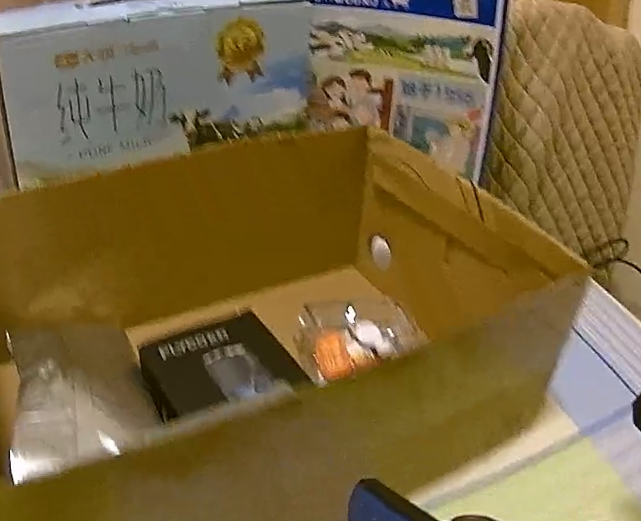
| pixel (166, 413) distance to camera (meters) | 0.325 |
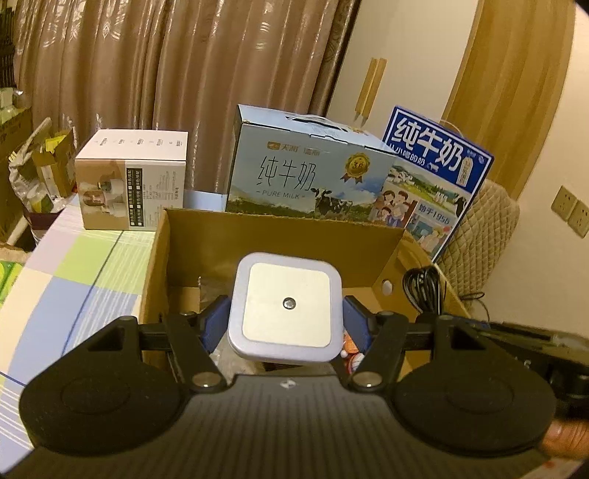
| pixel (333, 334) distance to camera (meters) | 0.131 |
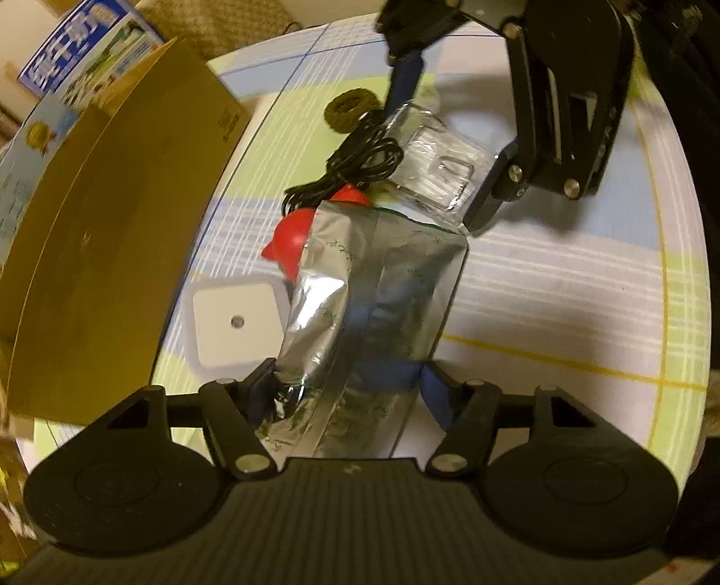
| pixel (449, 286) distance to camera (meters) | 0.165 |
